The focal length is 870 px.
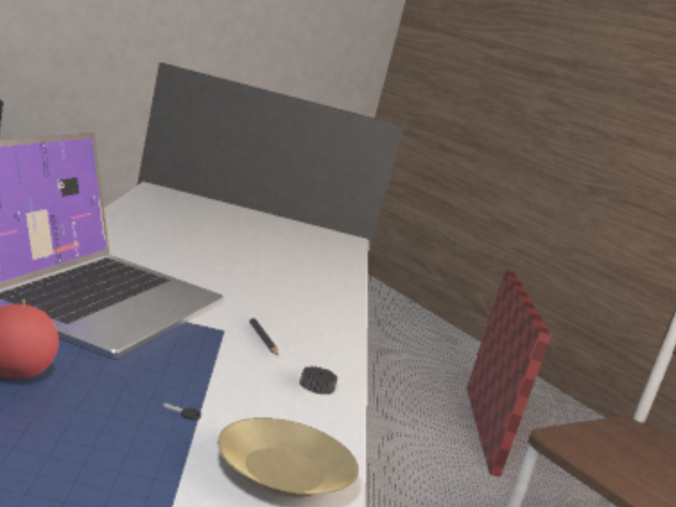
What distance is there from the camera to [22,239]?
45.26 inches

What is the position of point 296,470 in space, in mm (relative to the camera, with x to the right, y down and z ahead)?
(-42, 221, 870)

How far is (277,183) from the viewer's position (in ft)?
6.252

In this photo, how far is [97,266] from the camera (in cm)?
127.8

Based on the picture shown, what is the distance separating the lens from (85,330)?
1.049 m

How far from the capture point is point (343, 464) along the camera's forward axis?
2.888 feet

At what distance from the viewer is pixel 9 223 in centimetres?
112.7

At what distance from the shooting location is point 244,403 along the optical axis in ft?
3.260

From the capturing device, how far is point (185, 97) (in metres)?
1.866

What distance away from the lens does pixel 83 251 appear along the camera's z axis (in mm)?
1280
